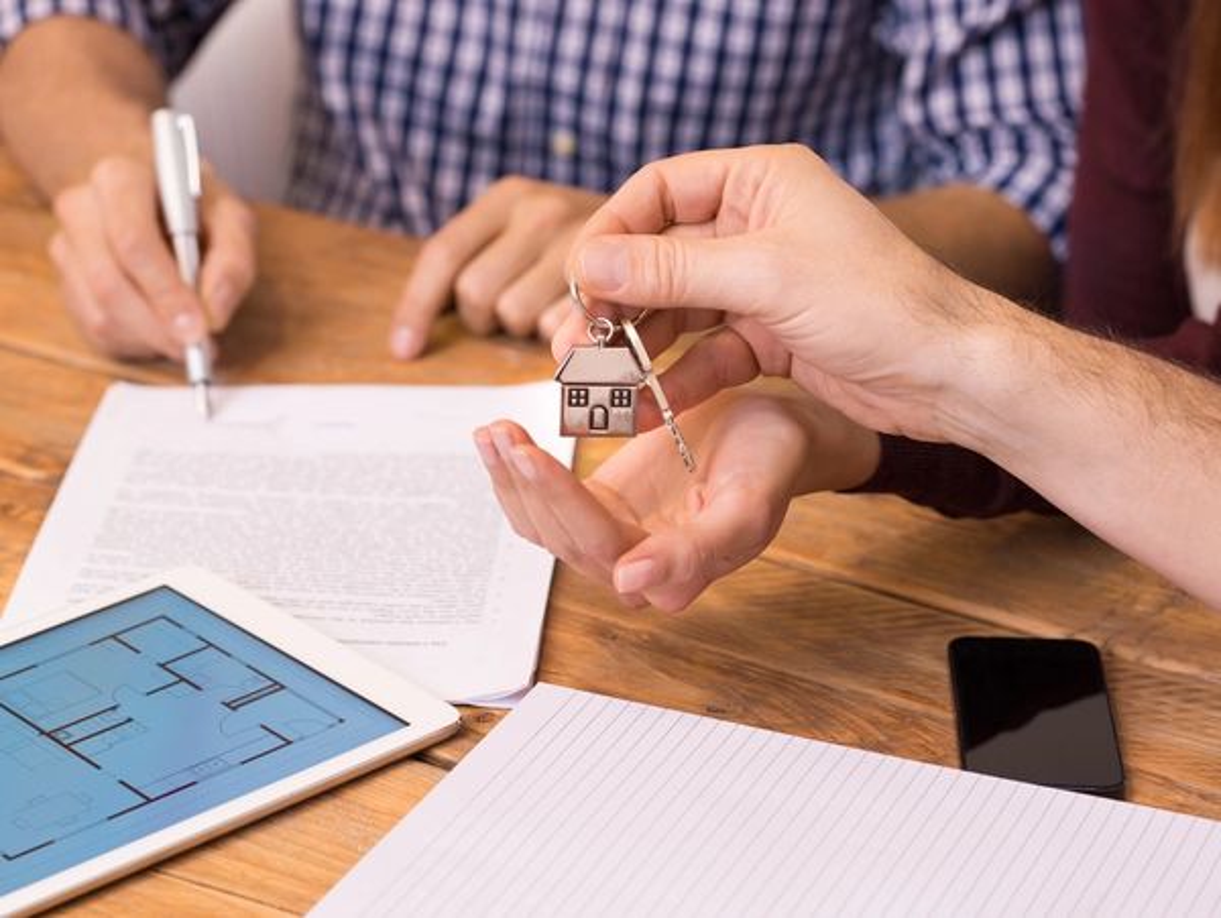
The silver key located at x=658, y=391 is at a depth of 0.95 m.
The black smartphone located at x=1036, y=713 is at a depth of 0.92 m.
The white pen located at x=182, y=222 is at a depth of 1.17 m.
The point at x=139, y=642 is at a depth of 0.92 m.
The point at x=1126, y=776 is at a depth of 0.90 m.
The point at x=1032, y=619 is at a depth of 0.98 m.
